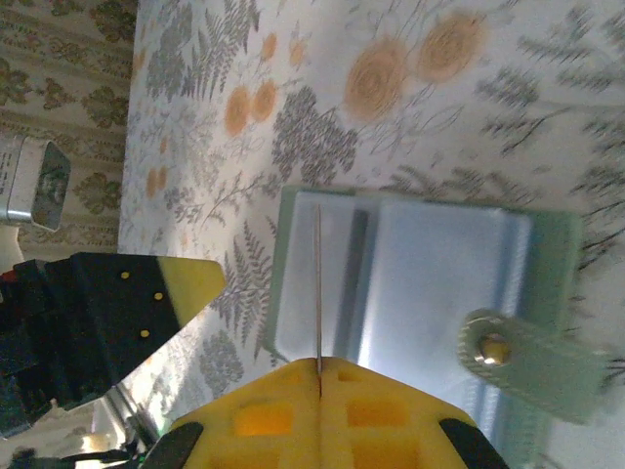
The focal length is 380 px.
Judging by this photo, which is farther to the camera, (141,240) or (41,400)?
(141,240)

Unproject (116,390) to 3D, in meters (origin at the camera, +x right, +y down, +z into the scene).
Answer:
(-0.285, 0.224, 0.541)

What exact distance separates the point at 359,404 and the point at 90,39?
2.415 ft

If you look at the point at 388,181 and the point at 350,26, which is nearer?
the point at 388,181

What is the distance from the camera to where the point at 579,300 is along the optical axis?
0.120 meters

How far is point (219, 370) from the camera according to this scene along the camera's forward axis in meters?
0.304

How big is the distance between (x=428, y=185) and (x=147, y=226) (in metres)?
0.397

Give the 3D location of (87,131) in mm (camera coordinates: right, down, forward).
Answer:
(-369, -166, 612)

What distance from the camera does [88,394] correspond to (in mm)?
162

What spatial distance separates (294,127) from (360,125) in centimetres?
6.0

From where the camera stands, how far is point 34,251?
1.900 feet

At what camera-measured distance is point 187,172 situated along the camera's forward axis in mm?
380

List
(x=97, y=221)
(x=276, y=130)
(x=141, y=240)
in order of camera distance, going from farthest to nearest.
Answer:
(x=97, y=221) → (x=141, y=240) → (x=276, y=130)

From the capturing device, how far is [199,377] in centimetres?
33.3

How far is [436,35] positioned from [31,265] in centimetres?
20.3

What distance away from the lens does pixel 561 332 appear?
123mm

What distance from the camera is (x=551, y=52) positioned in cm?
13.1

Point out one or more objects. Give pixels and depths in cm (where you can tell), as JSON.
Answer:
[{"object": "card holder", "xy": [429, 264], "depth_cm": 15.1}, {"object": "credit card", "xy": [318, 282]}]
